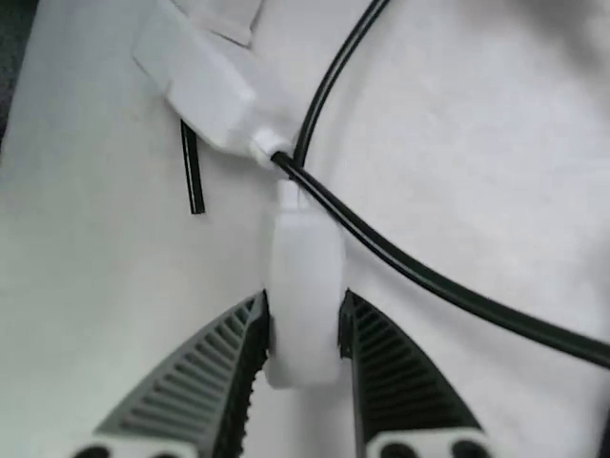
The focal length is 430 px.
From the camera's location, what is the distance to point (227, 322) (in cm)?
11.5

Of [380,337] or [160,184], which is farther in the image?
[160,184]

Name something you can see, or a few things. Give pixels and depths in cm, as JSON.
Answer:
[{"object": "white outlet block", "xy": [204, 82], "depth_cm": 13.6}, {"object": "smooth white plug", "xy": [303, 257], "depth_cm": 12.1}]

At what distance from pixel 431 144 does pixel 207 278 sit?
103 millimetres

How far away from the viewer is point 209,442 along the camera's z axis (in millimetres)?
78

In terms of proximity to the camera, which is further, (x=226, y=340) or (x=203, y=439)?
(x=226, y=340)

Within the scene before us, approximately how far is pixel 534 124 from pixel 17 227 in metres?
0.25

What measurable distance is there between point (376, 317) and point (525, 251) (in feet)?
0.15

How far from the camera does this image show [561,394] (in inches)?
4.73

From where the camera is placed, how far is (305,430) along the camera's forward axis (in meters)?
0.17

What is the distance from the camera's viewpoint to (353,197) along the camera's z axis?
0.472ft

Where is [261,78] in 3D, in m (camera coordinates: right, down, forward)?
(-0.014, -0.050, 0.141)

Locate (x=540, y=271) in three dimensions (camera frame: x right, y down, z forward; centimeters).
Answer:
(6.6, 1.1, 12.1)

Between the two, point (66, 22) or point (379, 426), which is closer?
point (379, 426)

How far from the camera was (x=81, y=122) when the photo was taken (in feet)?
0.66

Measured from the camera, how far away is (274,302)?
0.12 m

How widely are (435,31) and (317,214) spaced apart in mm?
63

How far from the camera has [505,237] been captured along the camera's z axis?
0.12m
